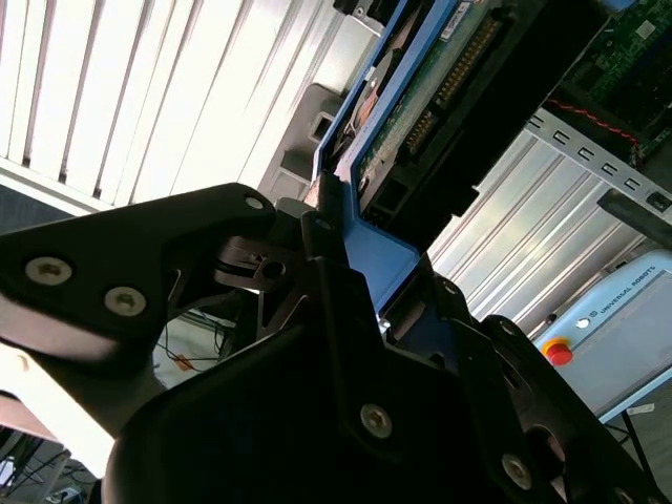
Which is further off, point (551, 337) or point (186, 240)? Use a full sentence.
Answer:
Between point (551, 337) and point (186, 240), the one lying at greater depth is point (551, 337).
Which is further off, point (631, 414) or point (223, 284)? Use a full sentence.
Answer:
Between point (631, 414) and point (223, 284), the one lying at greater depth is point (631, 414).
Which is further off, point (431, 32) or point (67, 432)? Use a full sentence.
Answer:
Between point (431, 32) and point (67, 432), the one lying at greater depth is point (431, 32).
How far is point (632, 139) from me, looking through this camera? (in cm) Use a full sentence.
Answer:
Point (632, 139) lies at roughly 27.6 centimetres from the camera.
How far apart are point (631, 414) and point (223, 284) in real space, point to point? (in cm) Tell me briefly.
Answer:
Straight-line distance, point (631, 414) to point (223, 284): 232.7 centimetres.
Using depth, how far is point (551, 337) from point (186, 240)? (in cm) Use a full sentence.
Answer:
As the crow flies, point (551, 337) to point (186, 240) is 56.0 centimetres.
